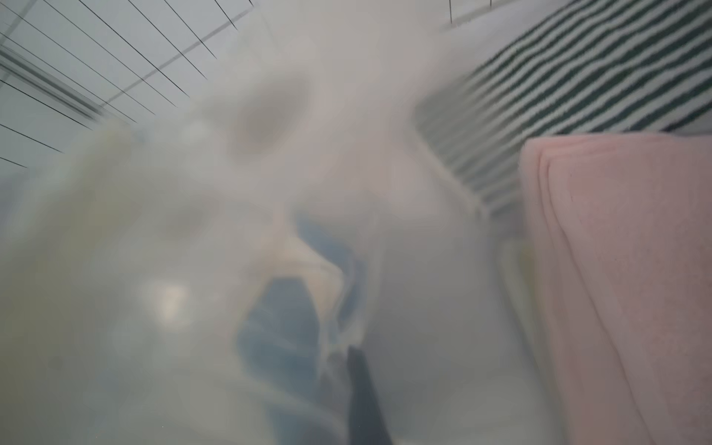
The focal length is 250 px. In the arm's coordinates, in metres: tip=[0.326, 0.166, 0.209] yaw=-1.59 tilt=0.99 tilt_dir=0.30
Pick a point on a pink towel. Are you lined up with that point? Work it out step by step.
Pink towel: pixel (619, 193)
Spot straight below the gripper: (432, 358)
Offset right in the image: about 0.162 m
Offset up in the image: about 0.109 m
Image right, in the arm's axes = (cos(yaw), sin(yaw)) = (cos(-1.59), sin(-1.59)) = (-0.019, -1.000)
Image up, in the arm's axes = (-sin(yaw), cos(yaw)) = (1.000, -0.019)
Move = offset right * image right + offset up * image up = 0.162 * (-0.019, -1.000) + 0.109 * (1.000, -0.019) = (0.106, -0.164) m
Goal = tip + move = (0.326, 0.166) + (0.106, -0.164) = (0.432, 0.002) m
Length of the move = sqrt(0.106^2 + (-0.164)^2) = 0.195 m
Lined up (within 0.02 m)? 0.195 >= 0.02, so no
